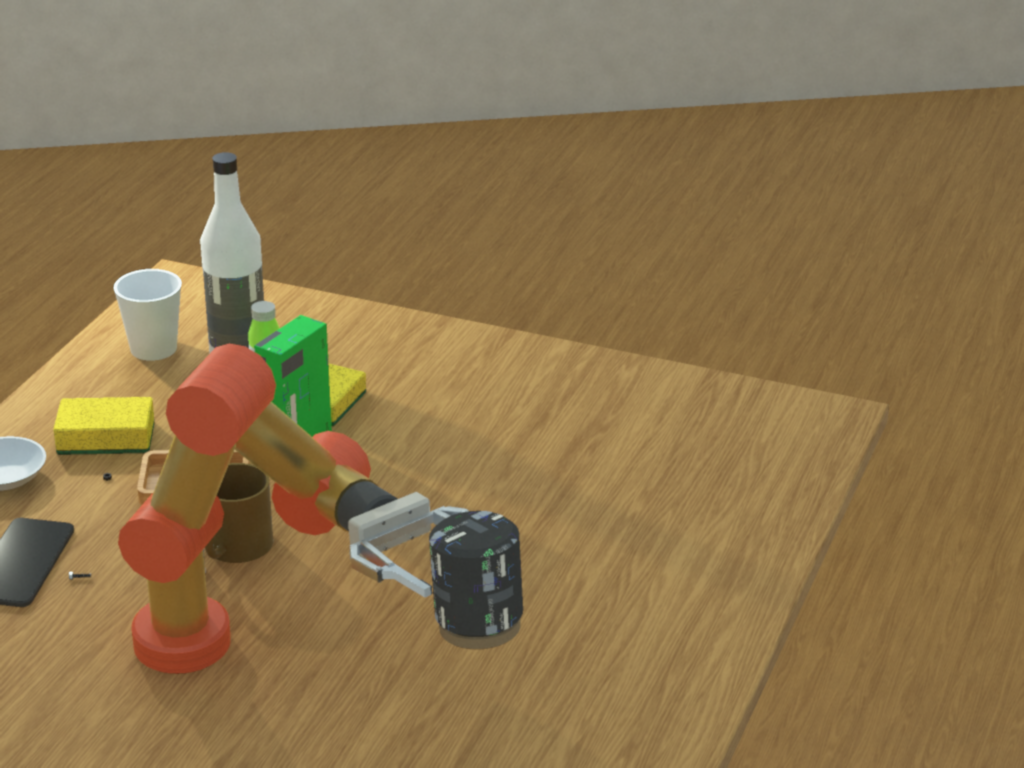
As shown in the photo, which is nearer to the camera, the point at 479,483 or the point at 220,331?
the point at 479,483

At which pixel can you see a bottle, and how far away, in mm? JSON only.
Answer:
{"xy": [230, 260], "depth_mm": 2800}

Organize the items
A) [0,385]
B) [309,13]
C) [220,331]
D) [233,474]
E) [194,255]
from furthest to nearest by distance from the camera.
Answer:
[309,13], [194,255], [0,385], [220,331], [233,474]

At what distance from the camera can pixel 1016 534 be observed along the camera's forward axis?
403.1 centimetres

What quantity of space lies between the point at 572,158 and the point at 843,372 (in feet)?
3.715

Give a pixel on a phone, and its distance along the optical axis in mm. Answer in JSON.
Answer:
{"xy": [29, 557], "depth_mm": 2539}

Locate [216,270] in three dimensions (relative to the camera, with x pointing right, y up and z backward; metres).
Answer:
(-0.376, 0.144, -2.811)

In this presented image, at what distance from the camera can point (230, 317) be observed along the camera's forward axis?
284.3cm

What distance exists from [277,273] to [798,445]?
2305 mm

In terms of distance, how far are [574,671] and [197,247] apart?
9.104 feet

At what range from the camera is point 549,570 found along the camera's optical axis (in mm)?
2534

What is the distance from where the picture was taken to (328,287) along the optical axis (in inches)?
189.57

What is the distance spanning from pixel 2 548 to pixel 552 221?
2681mm

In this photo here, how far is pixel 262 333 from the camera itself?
9.179 feet

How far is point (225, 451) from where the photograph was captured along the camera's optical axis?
2196mm

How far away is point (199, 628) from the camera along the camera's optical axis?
2.378 metres

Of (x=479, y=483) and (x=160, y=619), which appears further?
(x=479, y=483)

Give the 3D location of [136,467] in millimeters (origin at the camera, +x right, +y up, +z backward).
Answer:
(-461, -102, -2713)

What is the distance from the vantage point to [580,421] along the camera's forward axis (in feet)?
9.206
